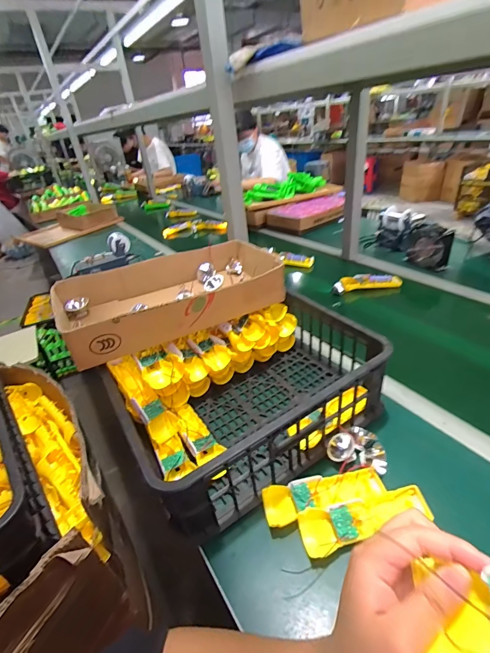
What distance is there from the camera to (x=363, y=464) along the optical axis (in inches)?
19.00

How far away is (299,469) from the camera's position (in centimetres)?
49.2

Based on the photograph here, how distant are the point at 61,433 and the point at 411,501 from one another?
616mm

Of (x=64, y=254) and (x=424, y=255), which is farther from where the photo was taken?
(x=64, y=254)

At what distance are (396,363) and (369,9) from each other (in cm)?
70.6

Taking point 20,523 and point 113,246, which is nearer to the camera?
point 20,523

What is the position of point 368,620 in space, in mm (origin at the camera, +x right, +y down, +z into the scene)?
(73, 173, 193)

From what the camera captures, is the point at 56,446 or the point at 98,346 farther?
the point at 56,446

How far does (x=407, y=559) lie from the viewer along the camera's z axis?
20.5cm

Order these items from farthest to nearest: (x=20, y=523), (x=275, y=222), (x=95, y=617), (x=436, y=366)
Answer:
(x=275, y=222) > (x=436, y=366) > (x=95, y=617) > (x=20, y=523)

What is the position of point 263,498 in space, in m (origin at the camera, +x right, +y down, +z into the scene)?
(0.026, 0.239, 0.456)

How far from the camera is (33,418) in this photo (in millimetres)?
688

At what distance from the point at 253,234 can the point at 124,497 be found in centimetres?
121.7

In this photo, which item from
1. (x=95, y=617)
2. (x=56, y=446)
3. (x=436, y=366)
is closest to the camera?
(x=95, y=617)

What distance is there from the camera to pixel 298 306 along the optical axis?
0.677m

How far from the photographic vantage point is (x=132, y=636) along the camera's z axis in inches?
12.59

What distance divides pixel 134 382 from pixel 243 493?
24.7 cm

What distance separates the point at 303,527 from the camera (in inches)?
16.55

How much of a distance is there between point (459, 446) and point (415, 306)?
65.4cm

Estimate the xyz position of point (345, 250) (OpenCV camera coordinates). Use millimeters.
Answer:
(337, -256, 1103)

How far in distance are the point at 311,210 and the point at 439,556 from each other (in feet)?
4.499

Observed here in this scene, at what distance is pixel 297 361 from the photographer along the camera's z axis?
27.52 inches

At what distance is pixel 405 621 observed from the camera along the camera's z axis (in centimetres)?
18.6
